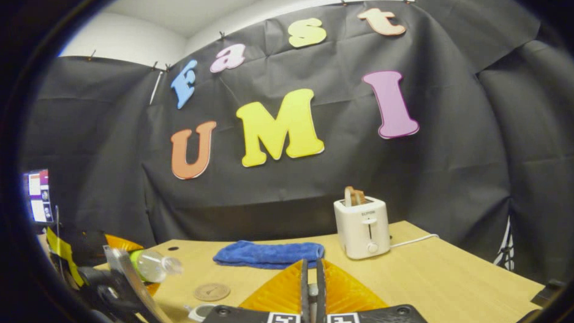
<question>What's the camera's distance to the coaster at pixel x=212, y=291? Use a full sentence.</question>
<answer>The coaster at pixel x=212, y=291 sits 35.9 centimeters from the camera.</answer>
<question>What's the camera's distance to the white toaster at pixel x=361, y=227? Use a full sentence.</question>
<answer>The white toaster at pixel x=361, y=227 sits 42.2 centimeters from the camera.</answer>
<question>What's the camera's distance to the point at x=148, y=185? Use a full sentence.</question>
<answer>The point at x=148, y=185 sits 99.1 centimeters from the camera.</answer>
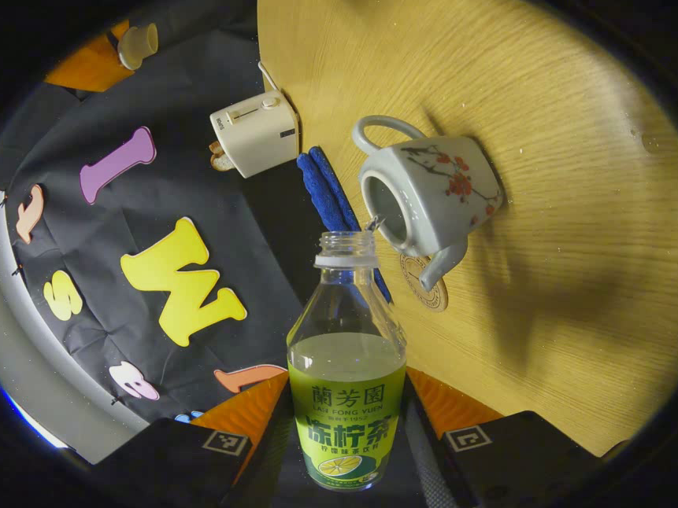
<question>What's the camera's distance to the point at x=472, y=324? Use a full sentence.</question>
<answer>The point at x=472, y=324 sits 21.5 centimeters from the camera.</answer>
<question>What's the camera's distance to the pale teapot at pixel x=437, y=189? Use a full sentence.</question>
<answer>The pale teapot at pixel x=437, y=189 sits 10.0 centimeters from the camera.</answer>
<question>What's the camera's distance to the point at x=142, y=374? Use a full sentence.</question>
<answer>The point at x=142, y=374 sits 61.3 centimeters from the camera.</answer>
